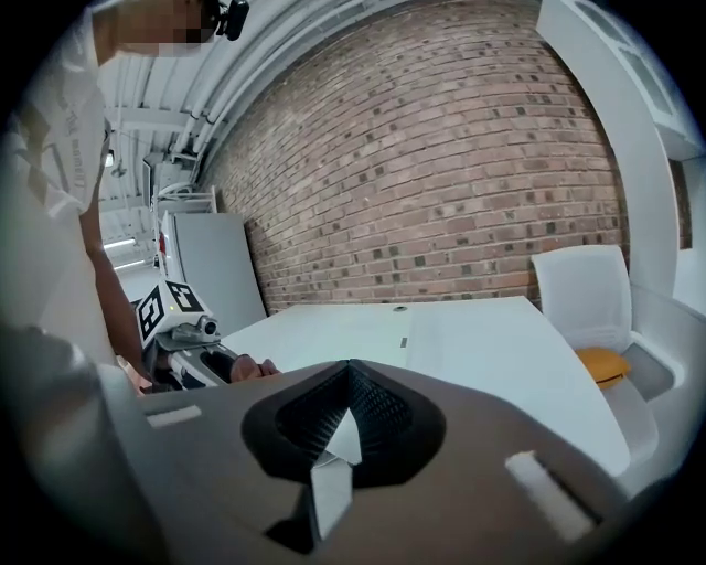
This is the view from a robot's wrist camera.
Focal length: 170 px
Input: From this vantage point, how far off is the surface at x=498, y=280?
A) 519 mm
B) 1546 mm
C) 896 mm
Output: A
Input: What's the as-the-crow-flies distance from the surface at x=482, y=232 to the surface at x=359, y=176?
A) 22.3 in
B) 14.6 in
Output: A
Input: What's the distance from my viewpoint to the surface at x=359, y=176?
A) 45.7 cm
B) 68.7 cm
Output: B
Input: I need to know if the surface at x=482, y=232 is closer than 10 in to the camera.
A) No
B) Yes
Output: A
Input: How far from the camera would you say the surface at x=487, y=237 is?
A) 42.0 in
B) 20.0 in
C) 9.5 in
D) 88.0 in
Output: B
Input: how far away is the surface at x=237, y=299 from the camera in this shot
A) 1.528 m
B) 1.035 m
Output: B
